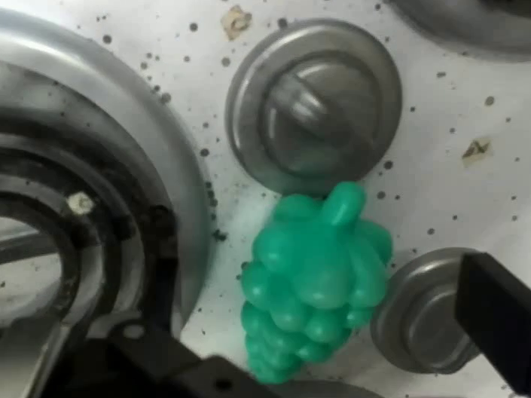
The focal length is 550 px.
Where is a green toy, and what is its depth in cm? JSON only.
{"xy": [313, 277], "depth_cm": 16.7}
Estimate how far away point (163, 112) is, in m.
0.17
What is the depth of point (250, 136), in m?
0.18
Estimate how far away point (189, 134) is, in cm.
17.7
